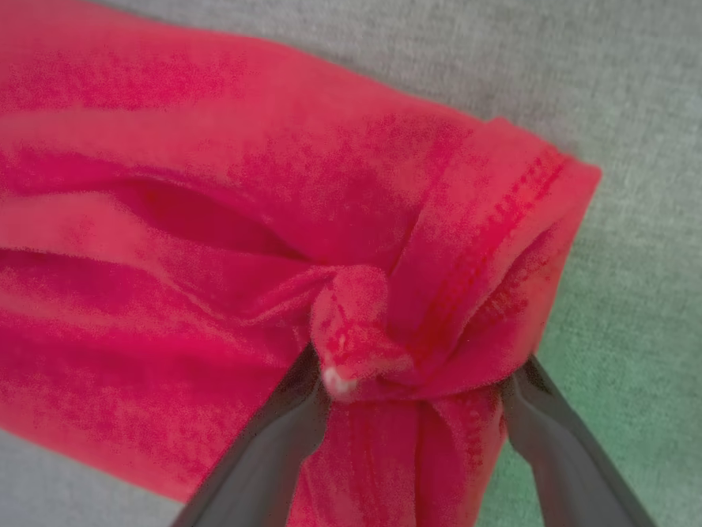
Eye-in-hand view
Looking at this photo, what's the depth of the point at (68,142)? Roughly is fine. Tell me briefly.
The depth is 0.10 m.
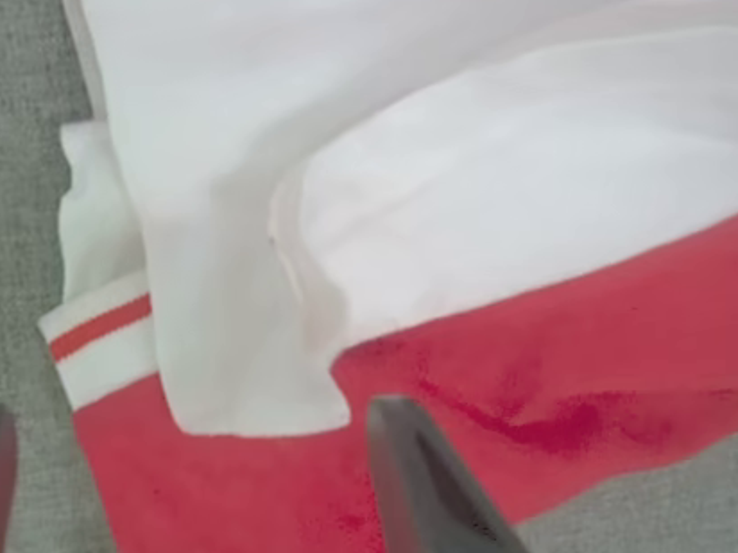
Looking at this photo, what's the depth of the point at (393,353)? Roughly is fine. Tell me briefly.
The depth is 0.17 m.
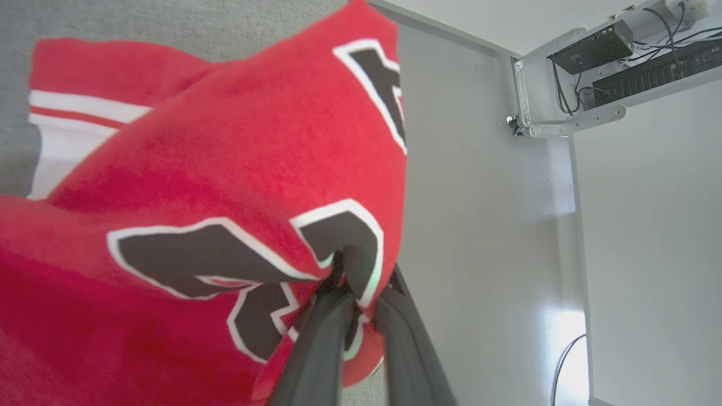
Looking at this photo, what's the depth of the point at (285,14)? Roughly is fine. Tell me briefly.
The depth is 0.23 m.
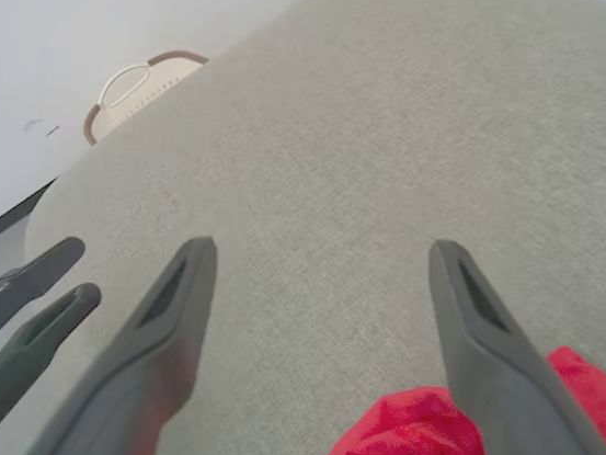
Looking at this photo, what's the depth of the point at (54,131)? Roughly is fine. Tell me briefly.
The depth is 1.10 m.
